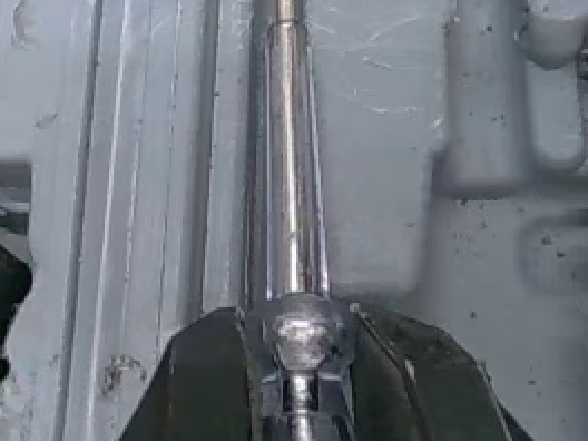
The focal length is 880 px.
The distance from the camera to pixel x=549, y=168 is 12.2 centimetres.
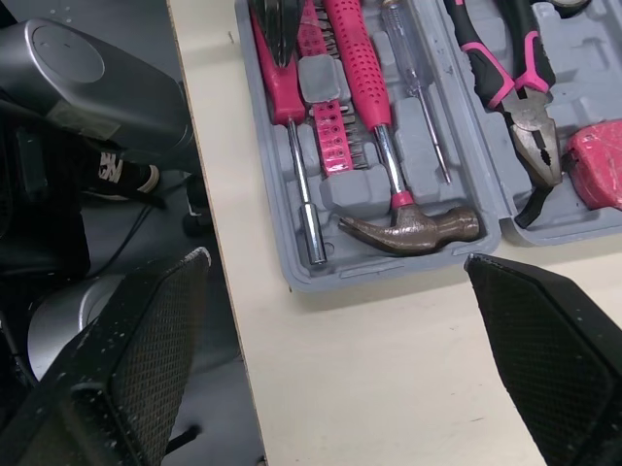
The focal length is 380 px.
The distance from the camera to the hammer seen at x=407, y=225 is 20.3 centimetres.
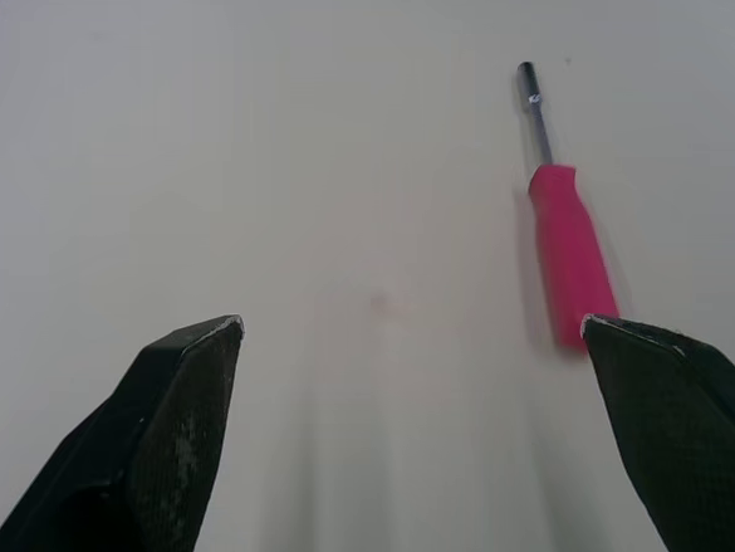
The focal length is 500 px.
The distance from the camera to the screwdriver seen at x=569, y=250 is 18.6 centimetres.
